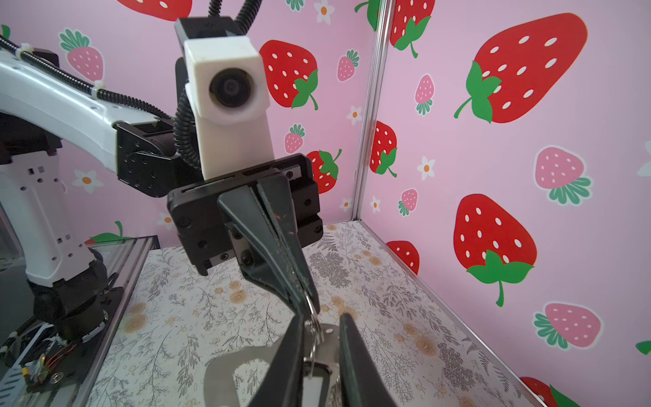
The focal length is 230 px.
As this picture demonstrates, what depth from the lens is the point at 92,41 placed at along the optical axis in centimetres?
53.0

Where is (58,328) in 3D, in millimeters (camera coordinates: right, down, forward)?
(-462, 215, 399)

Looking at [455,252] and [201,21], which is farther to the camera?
[455,252]

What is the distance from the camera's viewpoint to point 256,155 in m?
0.169

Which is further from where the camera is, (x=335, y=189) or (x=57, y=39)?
(x=335, y=189)

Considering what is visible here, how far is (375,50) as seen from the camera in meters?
0.755

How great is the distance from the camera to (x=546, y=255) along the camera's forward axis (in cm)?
41.0

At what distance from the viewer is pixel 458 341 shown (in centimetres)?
49.8

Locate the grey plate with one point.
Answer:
(218, 370)

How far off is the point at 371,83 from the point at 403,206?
0.410 m

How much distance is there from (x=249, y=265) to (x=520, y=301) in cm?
55.2

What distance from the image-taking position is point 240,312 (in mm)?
517

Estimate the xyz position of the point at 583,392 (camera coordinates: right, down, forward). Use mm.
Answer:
(429, 298, 373)

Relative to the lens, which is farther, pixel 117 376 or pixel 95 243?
pixel 95 243

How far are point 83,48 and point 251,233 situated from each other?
29.14 inches

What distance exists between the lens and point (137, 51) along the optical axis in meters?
0.564

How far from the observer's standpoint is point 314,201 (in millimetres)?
190

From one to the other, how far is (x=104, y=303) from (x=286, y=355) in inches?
25.68
